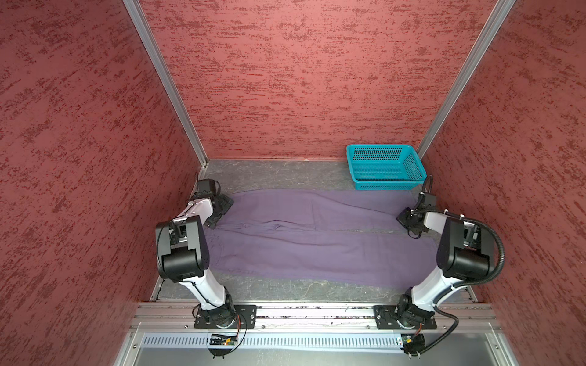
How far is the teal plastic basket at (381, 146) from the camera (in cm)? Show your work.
Physical span ≈ 37.2 cm
Edges: (346, 145), (416, 146)
Span in the image = sqrt((416 - 346)^2 + (146 - 145)^2) = 70 px
Focal length ≈ 220 px
Distance = focal length * physical span / span in the image = 220 * 37.2 / 70 = 116.9 cm
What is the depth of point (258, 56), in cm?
84.3
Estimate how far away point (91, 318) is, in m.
0.599
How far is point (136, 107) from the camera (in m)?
0.758
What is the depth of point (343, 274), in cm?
84.3
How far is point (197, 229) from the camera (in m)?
0.500
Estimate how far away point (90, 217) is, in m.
0.592
